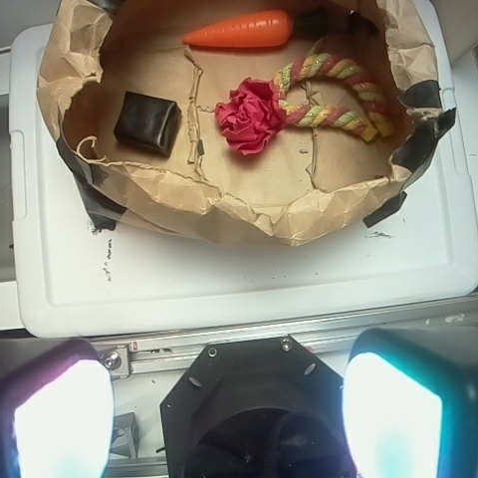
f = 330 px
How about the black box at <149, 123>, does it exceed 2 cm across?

Yes.

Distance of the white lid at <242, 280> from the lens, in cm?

28.1 cm.

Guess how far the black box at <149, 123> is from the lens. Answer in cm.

26.7 cm.

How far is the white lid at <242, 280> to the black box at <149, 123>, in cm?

15.1 cm.

